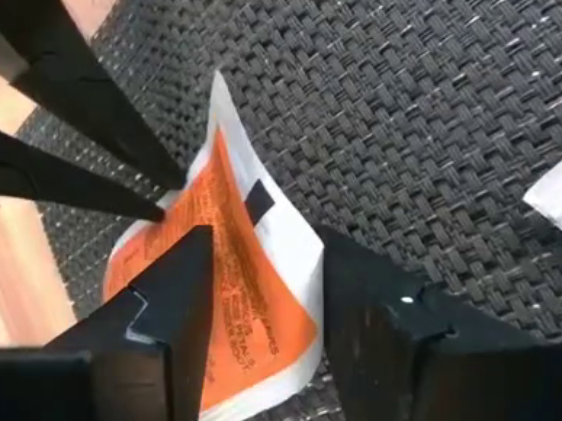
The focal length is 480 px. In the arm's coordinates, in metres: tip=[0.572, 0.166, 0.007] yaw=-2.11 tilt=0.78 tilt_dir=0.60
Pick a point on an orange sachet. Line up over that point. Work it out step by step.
Orange sachet: at (225, 276)
Where the gripper would land: (270, 250)
Offset right in the image ≈ -0.011 m
Offset up in the image ≈ -0.008 m
Image right, in the arm's axes = (cos(yaw), sin(yaw)) = (cos(-2.11), sin(-2.11)) = (-0.513, -0.858)
Image up, in the arm's axes = (-sin(yaw), cos(yaw)) = (0.858, -0.513)
Move = offset right × image right + offset up × image up = -0.011 × (-0.513, -0.858) + (-0.008) × (0.858, -0.513) = (-0.001, 0.014) m
Goal = tip + move = (0.572, 0.166) + (-0.001, 0.014) = (0.571, 0.180) m
Distance to move = √((-0.001)² + 0.014²) = 0.014 m
Already lined up (within 0.02 m)? 0.014 < 0.02, so yes
